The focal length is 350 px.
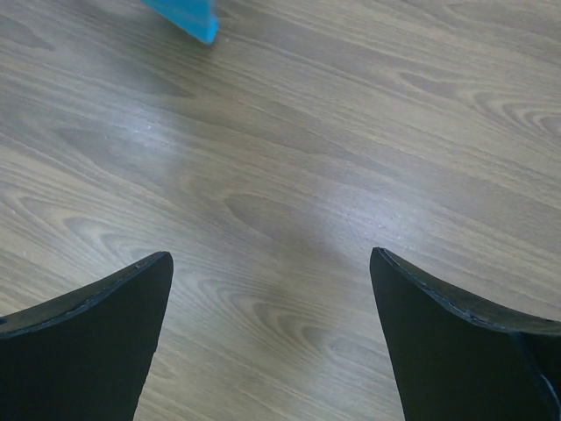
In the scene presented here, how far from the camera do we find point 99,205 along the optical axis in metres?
0.283

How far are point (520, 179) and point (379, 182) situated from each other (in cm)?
10.3

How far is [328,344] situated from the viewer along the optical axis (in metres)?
0.260

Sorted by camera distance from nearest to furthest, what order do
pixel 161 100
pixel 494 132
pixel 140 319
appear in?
pixel 140 319 → pixel 494 132 → pixel 161 100

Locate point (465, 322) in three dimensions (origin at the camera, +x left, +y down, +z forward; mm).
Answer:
(-39, 23, 74)

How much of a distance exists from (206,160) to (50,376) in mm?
219

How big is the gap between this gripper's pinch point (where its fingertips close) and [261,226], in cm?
12.1

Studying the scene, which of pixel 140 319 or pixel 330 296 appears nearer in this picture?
pixel 140 319

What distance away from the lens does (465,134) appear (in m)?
0.259

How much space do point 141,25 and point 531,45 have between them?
30.9cm

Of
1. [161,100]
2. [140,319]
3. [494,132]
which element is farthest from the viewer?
[161,100]

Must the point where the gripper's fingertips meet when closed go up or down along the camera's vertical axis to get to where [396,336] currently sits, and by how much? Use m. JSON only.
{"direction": "down", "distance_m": 0.023}

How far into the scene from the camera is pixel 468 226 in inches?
10.04

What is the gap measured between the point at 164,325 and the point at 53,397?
0.209 metres

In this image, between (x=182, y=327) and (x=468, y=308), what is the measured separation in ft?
0.769

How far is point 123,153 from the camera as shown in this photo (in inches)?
11.17

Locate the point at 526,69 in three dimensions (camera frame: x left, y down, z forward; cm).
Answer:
(-18.4, -10.8, 25.7)

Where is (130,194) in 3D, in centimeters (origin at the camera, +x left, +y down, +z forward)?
(12.4, -1.5, 28.1)

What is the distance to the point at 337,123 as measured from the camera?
0.881ft

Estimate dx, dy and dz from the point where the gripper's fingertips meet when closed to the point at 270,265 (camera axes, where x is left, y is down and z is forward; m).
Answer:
(0.004, 0.021, 0.118)

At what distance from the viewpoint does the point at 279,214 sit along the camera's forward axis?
0.269m

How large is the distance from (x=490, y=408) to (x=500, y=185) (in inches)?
9.08

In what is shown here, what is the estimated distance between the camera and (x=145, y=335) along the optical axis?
0.120 m

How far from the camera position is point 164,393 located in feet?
0.884

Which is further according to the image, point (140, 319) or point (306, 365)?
point (306, 365)

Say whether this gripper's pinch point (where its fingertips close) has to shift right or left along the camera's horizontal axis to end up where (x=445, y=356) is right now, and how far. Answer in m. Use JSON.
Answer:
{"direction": "right", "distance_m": 0.044}

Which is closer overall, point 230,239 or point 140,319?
point 140,319
